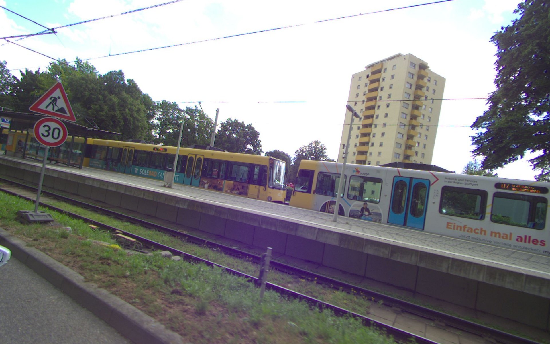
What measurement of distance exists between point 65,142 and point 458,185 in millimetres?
12959

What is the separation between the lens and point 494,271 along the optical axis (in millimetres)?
5598

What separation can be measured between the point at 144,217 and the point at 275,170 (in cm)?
930

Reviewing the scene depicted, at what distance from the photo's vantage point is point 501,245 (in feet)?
34.0

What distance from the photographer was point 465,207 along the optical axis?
11010mm

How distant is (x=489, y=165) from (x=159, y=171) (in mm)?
22237

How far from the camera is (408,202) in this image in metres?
12.1

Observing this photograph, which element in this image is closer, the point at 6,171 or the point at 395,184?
the point at 395,184

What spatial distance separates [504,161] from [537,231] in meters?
11.9

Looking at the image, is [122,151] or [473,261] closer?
[473,261]

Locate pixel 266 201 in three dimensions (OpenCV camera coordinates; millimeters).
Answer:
(-536, 1163, 15766)

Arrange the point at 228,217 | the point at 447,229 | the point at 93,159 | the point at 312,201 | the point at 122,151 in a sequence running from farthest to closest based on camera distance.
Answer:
1. the point at 93,159
2. the point at 122,151
3. the point at 312,201
4. the point at 447,229
5. the point at 228,217

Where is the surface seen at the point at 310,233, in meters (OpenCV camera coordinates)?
(0.93, 1.38, 7.53)

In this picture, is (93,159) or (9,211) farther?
(93,159)

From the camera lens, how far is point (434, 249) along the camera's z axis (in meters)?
6.74

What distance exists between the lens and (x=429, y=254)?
6154mm

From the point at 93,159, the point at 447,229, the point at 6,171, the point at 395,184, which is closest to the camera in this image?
the point at 447,229

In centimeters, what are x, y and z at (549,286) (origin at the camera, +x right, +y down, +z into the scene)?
(501, 188, 518)

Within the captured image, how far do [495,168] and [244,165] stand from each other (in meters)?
17.4

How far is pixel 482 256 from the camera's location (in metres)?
7.04

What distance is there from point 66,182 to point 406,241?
53.9 ft

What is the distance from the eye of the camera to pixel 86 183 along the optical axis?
12.9 m

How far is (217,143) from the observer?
71507mm
